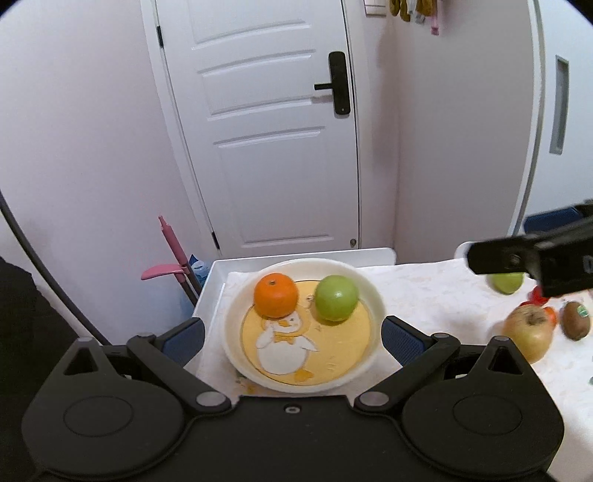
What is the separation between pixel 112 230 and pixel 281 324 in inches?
27.14

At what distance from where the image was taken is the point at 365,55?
85.5 centimetres

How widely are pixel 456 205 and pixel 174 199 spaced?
1.098 metres

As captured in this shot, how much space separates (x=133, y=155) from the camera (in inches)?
32.57

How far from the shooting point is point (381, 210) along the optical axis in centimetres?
131.2

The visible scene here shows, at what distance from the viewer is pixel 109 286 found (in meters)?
0.697

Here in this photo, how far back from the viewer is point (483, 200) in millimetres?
517

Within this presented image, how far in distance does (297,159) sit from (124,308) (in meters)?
0.910

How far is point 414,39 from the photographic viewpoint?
0.627m

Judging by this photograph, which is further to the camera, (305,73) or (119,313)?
(305,73)

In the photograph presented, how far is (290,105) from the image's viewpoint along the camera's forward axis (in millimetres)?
1015

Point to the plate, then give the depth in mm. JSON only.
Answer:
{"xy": [374, 296], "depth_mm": 331}

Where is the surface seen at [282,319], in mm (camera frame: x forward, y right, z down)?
(347, -13, 80)

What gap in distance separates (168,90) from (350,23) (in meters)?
0.800

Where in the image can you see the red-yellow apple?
[528,332]

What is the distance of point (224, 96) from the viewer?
3.255 ft

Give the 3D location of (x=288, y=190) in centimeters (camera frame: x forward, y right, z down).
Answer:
(126.1, -2.1, -30.7)

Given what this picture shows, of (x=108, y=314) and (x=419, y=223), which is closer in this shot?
(x=108, y=314)

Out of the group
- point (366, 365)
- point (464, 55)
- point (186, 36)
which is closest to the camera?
point (366, 365)
